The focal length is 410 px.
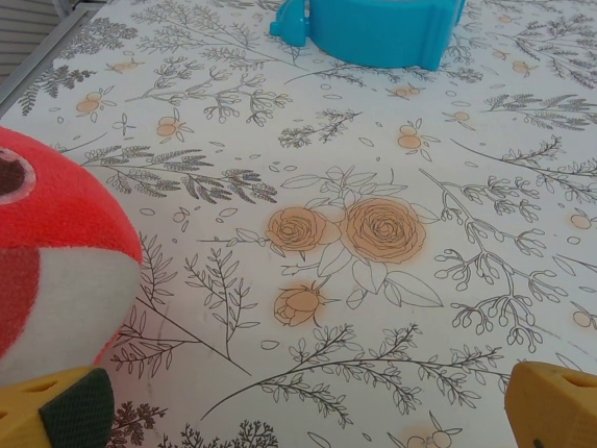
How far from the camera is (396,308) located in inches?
6.70

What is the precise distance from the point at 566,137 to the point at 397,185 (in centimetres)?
11.2

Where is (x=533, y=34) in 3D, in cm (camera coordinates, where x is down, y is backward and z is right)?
(-14.3, -30.9, 17.8)

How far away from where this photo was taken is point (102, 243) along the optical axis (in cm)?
12.0

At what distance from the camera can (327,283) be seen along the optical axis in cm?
17.8

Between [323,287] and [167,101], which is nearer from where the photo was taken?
[323,287]

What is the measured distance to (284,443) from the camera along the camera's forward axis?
5.47 inches

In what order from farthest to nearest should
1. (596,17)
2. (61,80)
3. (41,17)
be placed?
(41,17) → (596,17) → (61,80)

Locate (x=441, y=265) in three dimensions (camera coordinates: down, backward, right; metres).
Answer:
(0.019, -0.184, 0.064)

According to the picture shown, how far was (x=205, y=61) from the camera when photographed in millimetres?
284

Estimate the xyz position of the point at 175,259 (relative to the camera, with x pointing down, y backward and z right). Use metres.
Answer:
(0.016, -0.185, -0.055)

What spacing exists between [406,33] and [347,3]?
1.66 inches

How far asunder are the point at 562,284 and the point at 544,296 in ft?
0.04

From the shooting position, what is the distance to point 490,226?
19.7 centimetres

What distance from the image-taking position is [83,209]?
11.9 cm

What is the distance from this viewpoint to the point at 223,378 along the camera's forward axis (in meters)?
0.15

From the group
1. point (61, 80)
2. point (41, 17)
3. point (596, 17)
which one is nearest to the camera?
point (61, 80)

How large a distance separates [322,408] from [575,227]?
5.92 inches

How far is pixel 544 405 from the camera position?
79 mm

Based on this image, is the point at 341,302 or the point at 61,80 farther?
the point at 61,80

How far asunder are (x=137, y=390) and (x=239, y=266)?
64mm

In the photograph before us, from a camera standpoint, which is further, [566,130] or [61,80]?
[61,80]

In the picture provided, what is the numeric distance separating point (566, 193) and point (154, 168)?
21.6 cm
